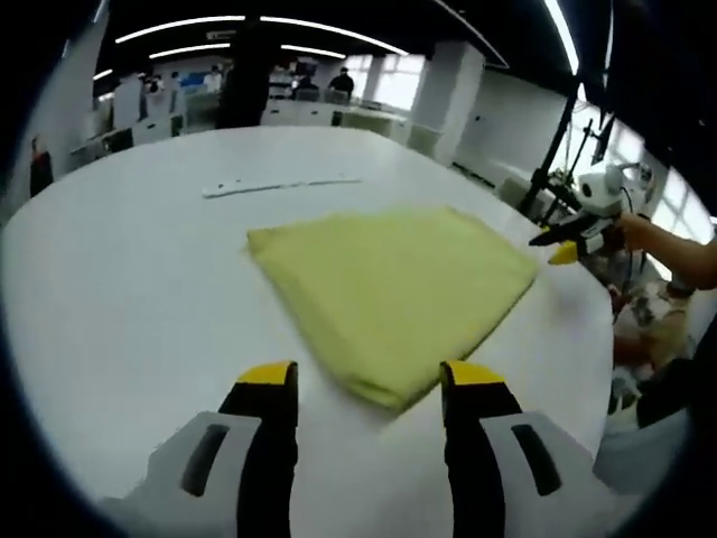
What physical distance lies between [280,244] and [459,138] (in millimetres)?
4821

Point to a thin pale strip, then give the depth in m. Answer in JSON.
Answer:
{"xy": [280, 186], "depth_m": 0.349}

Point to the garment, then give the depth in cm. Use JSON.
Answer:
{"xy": [392, 291], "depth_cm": 21.6}

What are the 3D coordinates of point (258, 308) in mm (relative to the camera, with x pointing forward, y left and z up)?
(176, 89, -37)

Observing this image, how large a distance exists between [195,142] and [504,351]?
822mm

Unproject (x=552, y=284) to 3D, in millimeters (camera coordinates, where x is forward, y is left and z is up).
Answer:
(327, -326, -37)

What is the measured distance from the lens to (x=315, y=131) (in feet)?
2.484

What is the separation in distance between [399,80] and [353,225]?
19.618ft

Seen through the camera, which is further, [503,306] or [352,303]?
[503,306]

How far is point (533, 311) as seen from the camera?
25.5cm

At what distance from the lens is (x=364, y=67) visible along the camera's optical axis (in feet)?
15.917

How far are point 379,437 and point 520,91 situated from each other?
18.066 feet

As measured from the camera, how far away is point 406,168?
593mm

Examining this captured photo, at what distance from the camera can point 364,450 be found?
113 mm

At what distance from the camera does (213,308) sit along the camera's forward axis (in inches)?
6.35

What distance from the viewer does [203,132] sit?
1.916 ft

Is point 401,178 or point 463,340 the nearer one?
point 463,340

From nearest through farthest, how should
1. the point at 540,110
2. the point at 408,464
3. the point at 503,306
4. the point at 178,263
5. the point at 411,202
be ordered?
the point at 408,464 < the point at 178,263 < the point at 503,306 < the point at 411,202 < the point at 540,110

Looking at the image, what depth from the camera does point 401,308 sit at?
0.202 metres
